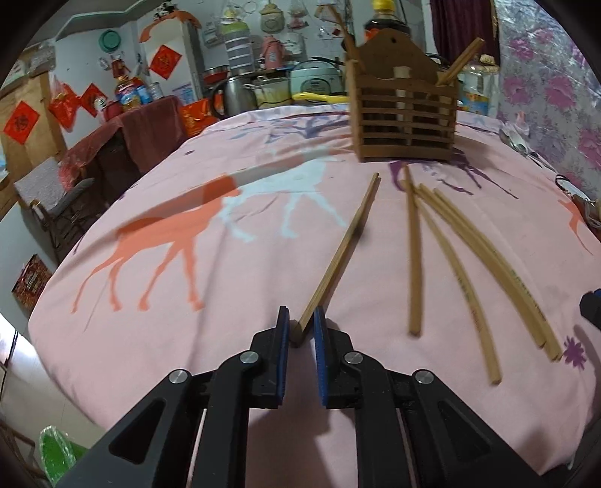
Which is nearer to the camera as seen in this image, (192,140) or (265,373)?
(265,373)

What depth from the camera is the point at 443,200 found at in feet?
0.648

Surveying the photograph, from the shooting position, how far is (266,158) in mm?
307

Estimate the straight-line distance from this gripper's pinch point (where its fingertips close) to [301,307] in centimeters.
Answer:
0.6

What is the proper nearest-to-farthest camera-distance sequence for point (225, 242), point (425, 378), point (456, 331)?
point (425, 378) < point (456, 331) < point (225, 242)

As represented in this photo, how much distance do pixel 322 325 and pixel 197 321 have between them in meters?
0.083

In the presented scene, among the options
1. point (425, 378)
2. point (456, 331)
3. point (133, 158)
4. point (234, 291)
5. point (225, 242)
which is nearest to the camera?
point (425, 378)

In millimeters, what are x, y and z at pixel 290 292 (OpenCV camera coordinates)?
(-7, 24, 143)

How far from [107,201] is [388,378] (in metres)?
2.474

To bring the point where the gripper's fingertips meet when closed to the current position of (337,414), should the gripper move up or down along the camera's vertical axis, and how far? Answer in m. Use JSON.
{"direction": "down", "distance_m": 0.039}

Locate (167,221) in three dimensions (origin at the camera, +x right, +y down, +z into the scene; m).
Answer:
(-0.151, -0.038, 0.227)

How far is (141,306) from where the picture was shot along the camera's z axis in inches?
5.68

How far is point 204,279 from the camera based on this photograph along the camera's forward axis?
0.522 feet

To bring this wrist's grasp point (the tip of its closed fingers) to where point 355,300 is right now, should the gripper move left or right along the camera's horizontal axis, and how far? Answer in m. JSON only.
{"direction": "right", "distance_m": 0.033}

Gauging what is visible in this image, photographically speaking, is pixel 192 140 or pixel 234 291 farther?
pixel 192 140

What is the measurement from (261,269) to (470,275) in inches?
5.96

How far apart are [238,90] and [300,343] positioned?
105.4 cm

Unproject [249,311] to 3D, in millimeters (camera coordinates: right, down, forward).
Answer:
(-32, 34, 136)

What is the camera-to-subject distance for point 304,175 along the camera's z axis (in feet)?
0.846

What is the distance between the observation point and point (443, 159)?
0.862ft

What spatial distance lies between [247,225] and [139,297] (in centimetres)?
11.4

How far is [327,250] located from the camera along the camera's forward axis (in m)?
0.167

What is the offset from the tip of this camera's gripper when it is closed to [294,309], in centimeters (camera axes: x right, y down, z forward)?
(-0.4, -0.3, 0.4)

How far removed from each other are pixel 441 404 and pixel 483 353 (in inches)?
2.94

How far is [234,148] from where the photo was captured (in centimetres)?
37.8

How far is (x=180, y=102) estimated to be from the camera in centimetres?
158.5

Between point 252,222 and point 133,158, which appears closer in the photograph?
point 252,222
